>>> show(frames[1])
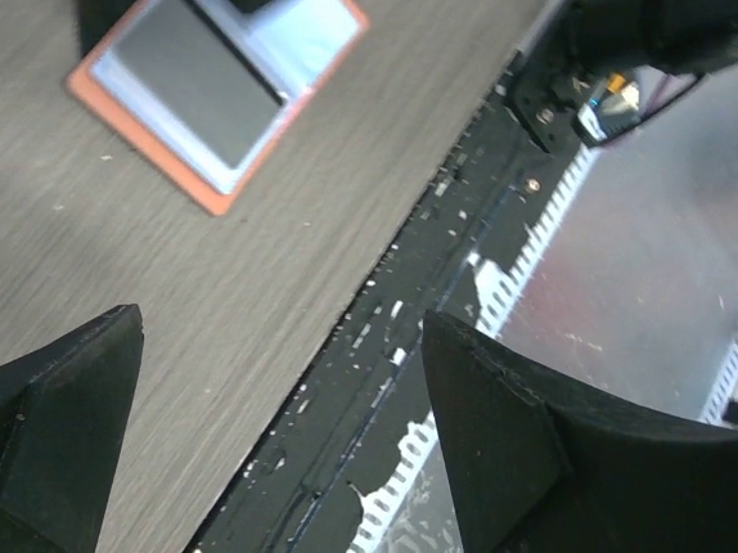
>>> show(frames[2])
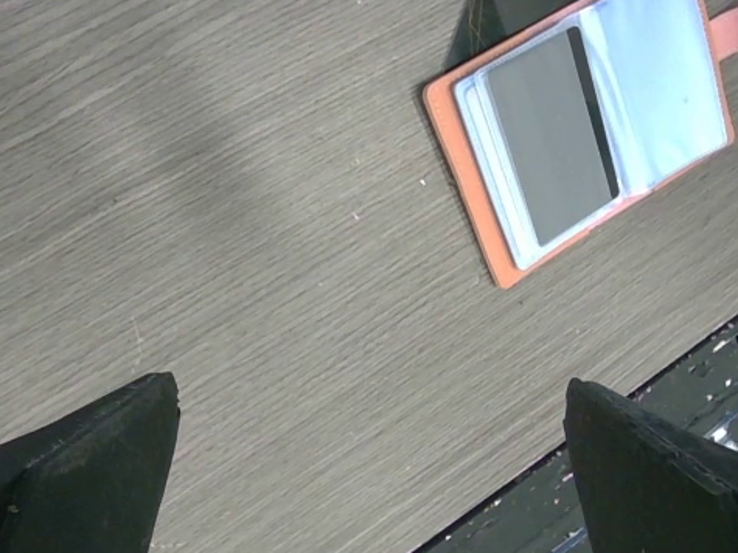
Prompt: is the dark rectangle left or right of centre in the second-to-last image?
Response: left

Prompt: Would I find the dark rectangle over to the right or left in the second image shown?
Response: right

